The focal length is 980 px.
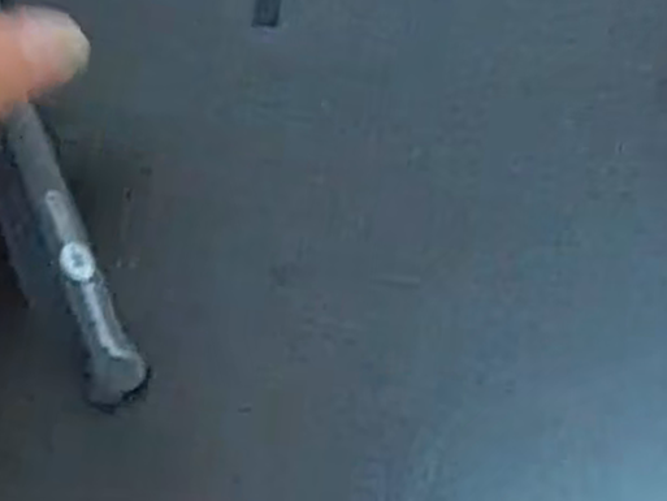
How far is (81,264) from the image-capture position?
0.32 meters

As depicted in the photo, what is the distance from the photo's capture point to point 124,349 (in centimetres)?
31.4

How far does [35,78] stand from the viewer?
10.46 inches

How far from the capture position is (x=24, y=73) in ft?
0.87

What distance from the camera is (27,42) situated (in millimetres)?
263

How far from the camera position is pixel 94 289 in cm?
31.6
